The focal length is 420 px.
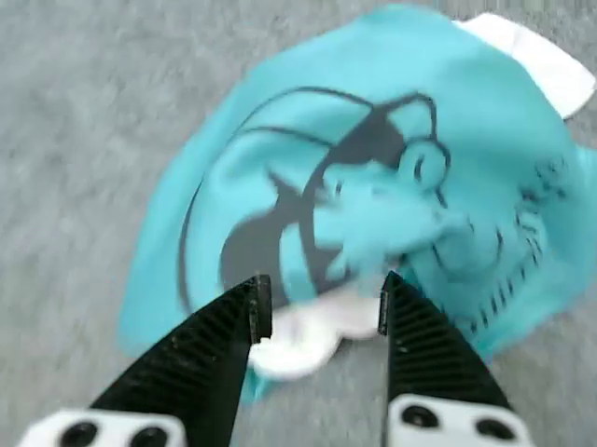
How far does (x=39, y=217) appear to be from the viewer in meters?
0.207

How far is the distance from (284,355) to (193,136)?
0.372 feet

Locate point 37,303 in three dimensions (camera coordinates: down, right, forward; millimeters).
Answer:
(41, -120, 205)

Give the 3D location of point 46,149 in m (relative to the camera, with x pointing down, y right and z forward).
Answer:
(-0.033, -0.118, 0.208)

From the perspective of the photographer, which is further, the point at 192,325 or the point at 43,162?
the point at 43,162

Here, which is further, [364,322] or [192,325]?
[364,322]

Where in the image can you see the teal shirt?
[373, 140]

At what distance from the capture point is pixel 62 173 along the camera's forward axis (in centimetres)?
20.8

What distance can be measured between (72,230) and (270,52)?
0.132 metres

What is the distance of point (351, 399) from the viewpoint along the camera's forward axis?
0.208 m

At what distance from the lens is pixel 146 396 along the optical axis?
83 millimetres

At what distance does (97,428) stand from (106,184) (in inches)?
6.17

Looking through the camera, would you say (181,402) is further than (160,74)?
No

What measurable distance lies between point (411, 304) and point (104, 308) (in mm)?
154

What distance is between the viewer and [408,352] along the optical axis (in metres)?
0.095

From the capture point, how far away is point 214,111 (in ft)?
0.701

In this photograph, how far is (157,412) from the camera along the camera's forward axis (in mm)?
80

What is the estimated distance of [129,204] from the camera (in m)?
0.209
